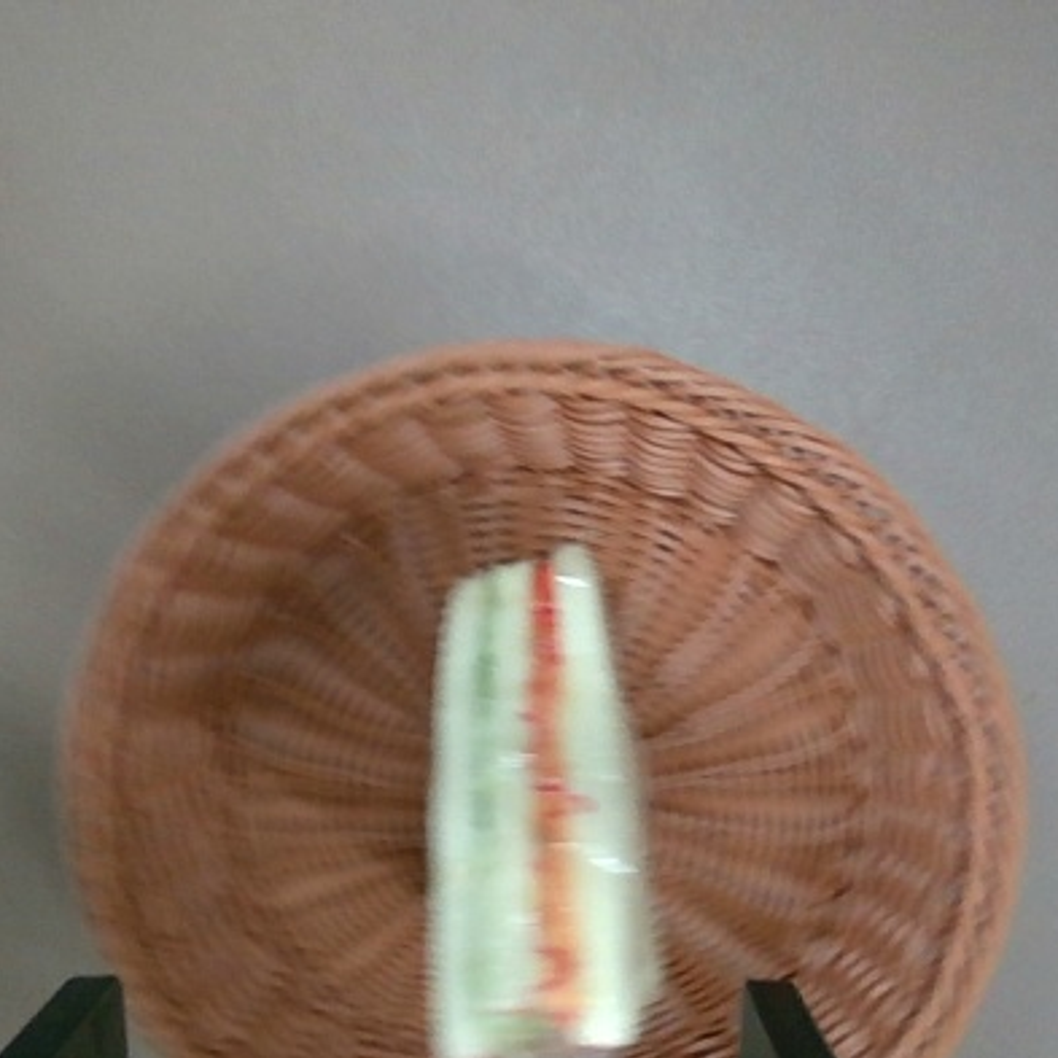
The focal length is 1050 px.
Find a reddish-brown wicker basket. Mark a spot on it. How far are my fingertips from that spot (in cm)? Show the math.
Where the fingertips would meet: pixel (441, 994), depth ≈ 16.3 cm
Reddish-brown wicker basket: pixel (808, 660), depth ≈ 34.2 cm
Forward = object depth - fingertip depth = 34.2 - 16.3 = 17.9 cm
Right of the fingertips ≈ 10.7 cm
Down from the fingertips ≈ -5.2 cm
Straight-line distance = sqrt(forward^2 + right^2 + down^2) = sqrt(17.9^2 + 10.7^2 + (-5.2)^2) = 21.5 cm
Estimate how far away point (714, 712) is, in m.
0.351
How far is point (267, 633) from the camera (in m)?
0.353
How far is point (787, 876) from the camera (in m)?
0.357
